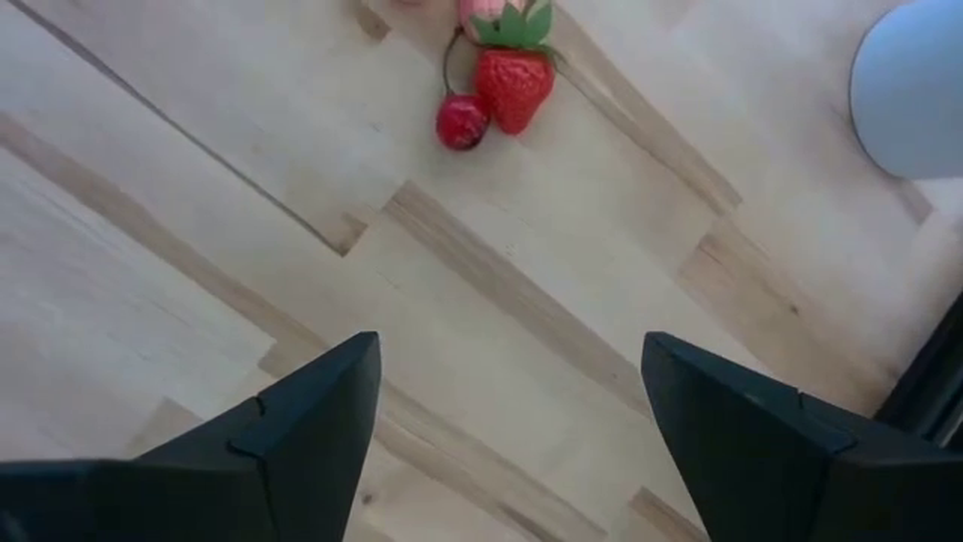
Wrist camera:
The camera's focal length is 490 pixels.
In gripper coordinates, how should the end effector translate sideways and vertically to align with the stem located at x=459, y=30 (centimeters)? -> left 2.0 cm and up 7.8 cm
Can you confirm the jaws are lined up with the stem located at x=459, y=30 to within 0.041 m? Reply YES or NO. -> NO
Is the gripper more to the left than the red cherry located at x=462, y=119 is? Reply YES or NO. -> NO
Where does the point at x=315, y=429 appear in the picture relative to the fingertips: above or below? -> below
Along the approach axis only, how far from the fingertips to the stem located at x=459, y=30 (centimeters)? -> 13.5 cm
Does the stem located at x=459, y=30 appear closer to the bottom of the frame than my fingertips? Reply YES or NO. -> NO
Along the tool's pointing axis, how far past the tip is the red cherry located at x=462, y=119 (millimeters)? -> 108 mm
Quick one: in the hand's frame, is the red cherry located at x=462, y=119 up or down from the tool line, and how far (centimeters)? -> up 4.4 cm
